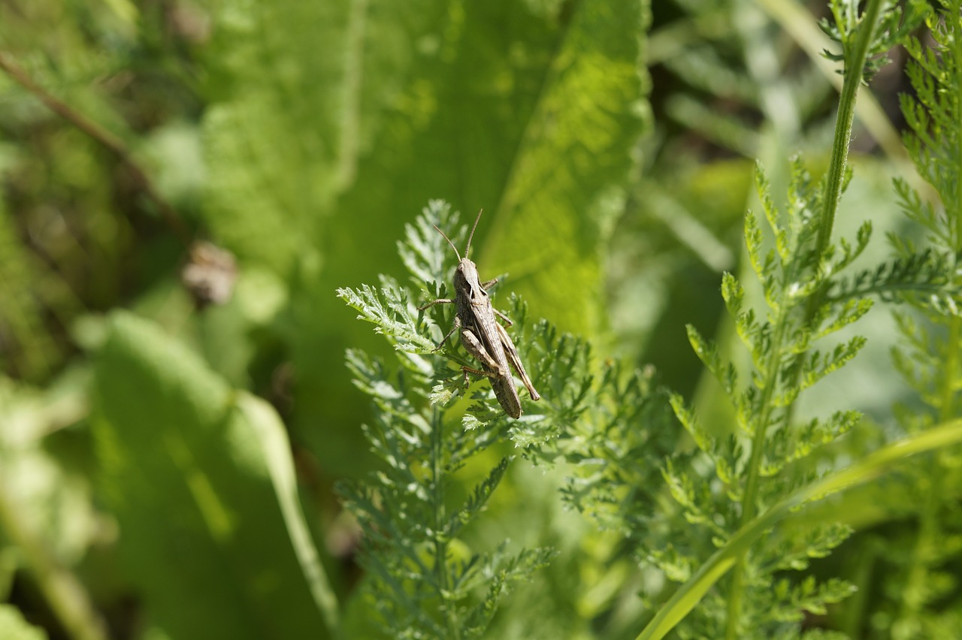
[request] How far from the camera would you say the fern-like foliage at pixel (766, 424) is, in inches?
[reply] 5.6 inches
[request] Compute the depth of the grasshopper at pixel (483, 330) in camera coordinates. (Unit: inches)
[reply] 5.8 inches
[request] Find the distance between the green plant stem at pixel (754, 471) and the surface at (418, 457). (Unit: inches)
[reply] 1.6 inches
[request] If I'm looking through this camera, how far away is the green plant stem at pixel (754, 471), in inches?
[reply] 5.7 inches
